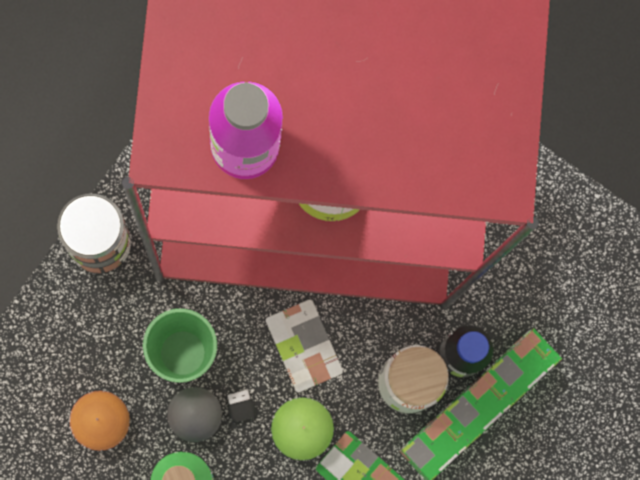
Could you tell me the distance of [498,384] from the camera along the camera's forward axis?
1818 mm

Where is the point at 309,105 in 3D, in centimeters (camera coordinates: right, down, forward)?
(-0.8, -10.2, 131.5)

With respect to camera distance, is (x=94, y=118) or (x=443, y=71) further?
(x=94, y=118)

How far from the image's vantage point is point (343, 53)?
1.322 m

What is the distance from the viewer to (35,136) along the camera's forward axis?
2727 millimetres

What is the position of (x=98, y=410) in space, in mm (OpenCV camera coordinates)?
(-226, 174, 1777)

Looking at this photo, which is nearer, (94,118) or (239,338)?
(239,338)

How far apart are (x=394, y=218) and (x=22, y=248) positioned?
1.237 meters

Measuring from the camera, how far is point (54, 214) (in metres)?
2.710

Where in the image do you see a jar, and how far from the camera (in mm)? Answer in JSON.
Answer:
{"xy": [413, 379], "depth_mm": 1743}

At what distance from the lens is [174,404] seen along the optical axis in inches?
70.51

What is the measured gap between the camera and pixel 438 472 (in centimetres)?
180.2

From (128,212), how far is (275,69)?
58.1 cm

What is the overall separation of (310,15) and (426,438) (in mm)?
623

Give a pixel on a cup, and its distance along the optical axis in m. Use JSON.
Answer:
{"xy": [179, 345], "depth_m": 1.842}

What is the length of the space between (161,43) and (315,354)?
24.01 inches

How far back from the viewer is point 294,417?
178.3 centimetres

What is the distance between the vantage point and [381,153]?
131.2 centimetres

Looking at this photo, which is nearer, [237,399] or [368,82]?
[368,82]
